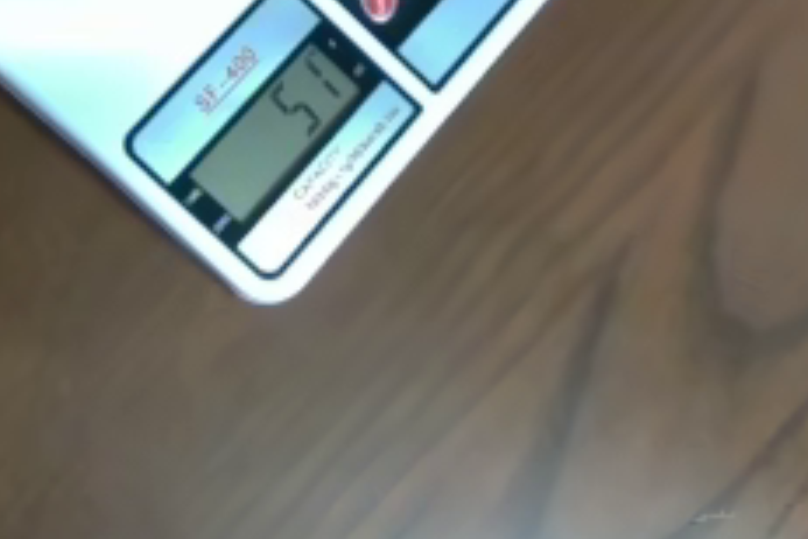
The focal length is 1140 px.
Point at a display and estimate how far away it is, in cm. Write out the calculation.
Position in the image: (295, 110)
Edges: (216, 197), (334, 68)
Apparent size = √((334 - 216)² + (197 - 68)²) = 175 px
Physical size ≈ 5.0 cm
Depth = focal length · physical size / apparent size = 1140 · 5.0 / 175 = 32.6 cm
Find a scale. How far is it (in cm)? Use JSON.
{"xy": [250, 8], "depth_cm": 31.4}
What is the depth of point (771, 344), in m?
0.34
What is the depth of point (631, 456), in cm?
32.7
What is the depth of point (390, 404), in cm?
31.8
